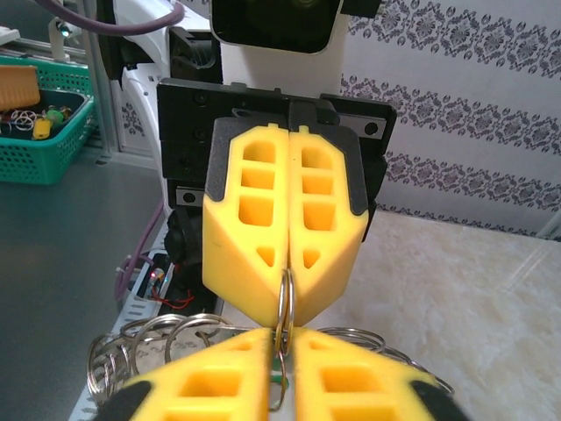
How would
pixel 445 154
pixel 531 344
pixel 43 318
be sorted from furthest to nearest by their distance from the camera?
1. pixel 445 154
2. pixel 531 344
3. pixel 43 318

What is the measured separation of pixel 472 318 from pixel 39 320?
0.619 meters

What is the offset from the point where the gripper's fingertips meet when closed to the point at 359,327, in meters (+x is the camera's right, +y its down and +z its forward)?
(0.114, 0.128, 0.403)

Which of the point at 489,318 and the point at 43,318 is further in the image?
the point at 489,318

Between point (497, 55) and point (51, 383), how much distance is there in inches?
31.45

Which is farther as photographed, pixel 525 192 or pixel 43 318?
pixel 525 192

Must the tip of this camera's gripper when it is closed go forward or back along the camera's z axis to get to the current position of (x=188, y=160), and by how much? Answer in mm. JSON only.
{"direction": "forward", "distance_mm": 58}

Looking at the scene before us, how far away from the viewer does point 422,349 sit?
0.487 m

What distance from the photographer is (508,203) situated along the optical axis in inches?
30.55

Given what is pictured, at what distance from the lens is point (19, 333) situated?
0.407 meters

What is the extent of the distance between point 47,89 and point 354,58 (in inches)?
23.41

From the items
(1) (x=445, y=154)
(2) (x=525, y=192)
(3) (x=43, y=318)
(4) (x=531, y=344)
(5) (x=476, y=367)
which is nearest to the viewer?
(3) (x=43, y=318)

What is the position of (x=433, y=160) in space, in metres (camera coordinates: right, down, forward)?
(0.320, -0.112, 0.720)

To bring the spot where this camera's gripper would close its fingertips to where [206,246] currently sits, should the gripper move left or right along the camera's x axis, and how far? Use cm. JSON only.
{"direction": "left", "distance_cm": 2.3}

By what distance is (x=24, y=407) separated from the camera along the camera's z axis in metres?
0.353

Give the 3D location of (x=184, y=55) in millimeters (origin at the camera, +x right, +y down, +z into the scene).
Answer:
(-73, -120, 259)

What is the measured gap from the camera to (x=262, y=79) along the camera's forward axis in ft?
0.501

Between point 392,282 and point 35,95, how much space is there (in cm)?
72.3

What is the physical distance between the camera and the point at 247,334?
8.4 centimetres

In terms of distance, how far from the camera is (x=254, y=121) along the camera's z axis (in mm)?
124

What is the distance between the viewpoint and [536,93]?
24.34 inches

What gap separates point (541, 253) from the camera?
707mm

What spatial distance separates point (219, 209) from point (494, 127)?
732 mm

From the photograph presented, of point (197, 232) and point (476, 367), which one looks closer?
point (197, 232)

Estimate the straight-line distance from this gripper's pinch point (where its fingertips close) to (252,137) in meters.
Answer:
0.066

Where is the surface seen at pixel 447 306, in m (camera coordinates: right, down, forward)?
(0.271, 0.150, 0.556)

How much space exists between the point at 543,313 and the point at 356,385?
67.8cm
